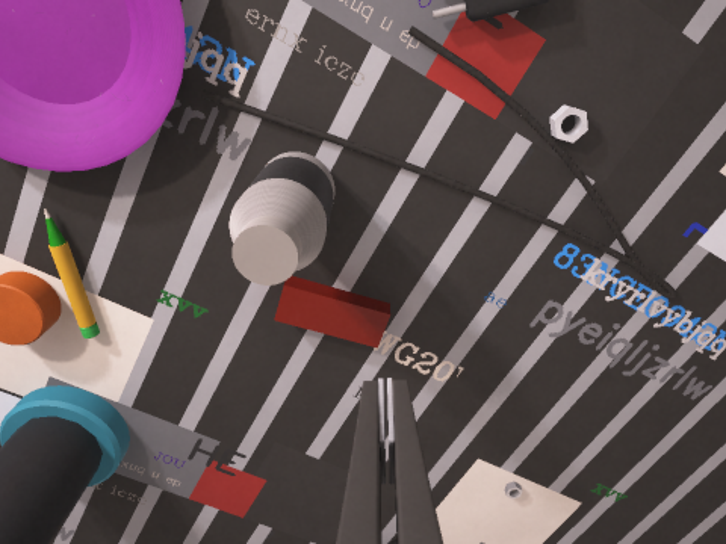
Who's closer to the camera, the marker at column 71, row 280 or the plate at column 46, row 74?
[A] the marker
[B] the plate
B
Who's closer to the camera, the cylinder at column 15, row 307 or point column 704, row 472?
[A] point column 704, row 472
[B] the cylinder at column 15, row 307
B
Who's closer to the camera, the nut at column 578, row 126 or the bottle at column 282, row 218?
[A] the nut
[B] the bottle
B
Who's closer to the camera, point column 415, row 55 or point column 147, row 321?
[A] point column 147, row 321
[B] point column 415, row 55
B
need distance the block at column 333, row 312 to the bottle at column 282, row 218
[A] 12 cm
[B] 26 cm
A
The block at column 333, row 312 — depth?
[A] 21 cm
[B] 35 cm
B
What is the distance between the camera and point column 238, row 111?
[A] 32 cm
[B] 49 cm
A
